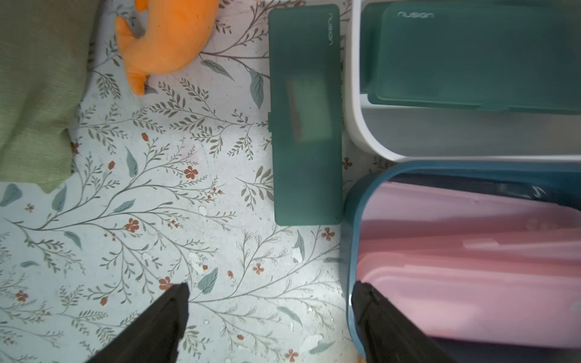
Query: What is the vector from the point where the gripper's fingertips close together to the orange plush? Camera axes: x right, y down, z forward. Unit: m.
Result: -0.083, -0.177, 0.082
